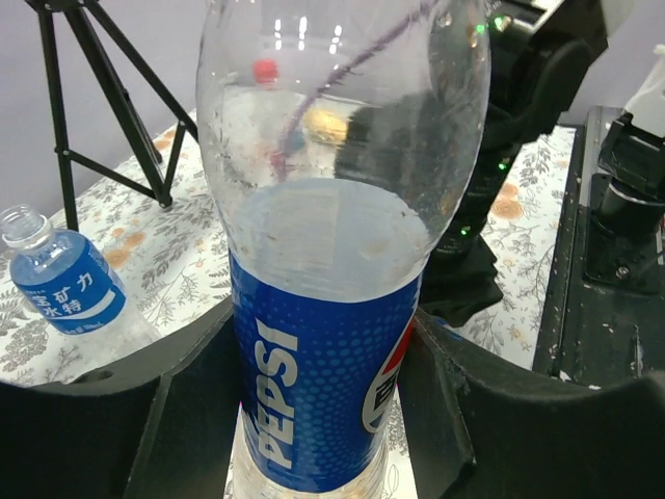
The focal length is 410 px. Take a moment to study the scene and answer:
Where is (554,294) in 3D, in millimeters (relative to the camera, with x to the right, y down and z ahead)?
(249, 45, 438)

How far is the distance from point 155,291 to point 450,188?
482 mm

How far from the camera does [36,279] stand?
12.00 inches

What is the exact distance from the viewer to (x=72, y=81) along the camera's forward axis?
2.083ft

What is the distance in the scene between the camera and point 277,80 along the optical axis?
0.071 metres

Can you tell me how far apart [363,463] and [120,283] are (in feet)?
1.037

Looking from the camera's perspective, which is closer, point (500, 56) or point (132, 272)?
point (500, 56)

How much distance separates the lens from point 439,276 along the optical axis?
31.9cm

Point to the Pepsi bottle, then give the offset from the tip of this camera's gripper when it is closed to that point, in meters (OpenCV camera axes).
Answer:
(322, 364), offset (0.001, 0.008, -0.052)

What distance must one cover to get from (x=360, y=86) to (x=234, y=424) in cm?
10.4

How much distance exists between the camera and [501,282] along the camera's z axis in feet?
1.491

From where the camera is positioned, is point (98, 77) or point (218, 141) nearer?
point (218, 141)

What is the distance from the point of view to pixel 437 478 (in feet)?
0.289

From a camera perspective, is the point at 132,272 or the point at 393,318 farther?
the point at 132,272

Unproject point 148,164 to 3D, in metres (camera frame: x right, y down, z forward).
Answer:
(-0.243, -0.122, 0.558)

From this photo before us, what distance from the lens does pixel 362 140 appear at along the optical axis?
73 mm

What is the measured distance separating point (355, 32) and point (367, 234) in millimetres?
36

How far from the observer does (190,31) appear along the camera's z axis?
2.694 feet
